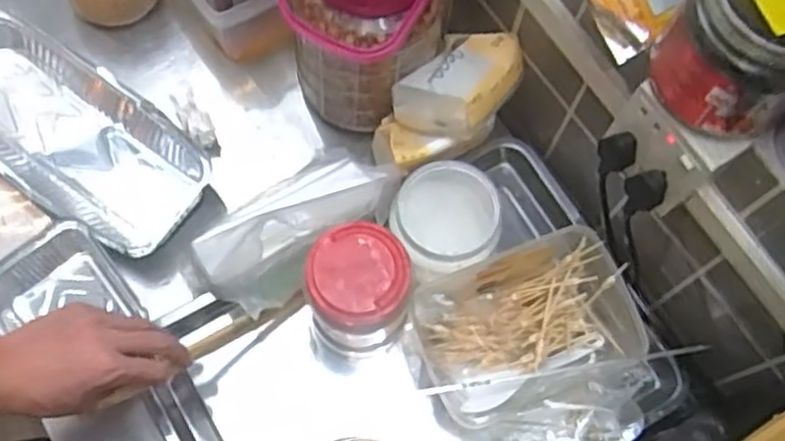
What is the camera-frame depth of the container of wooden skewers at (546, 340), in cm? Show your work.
Edges: (427, 393), (637, 310)
Physical size parallel to the image plane ≈ 22.4 cm
Apparent size = √((637 - 427)² + (393 - 310)²) = 226 px
Focal length ≈ 710 px
Depth = focal length × physical size / apparent size = 710 × 22.4 / 226 = 70.4 cm
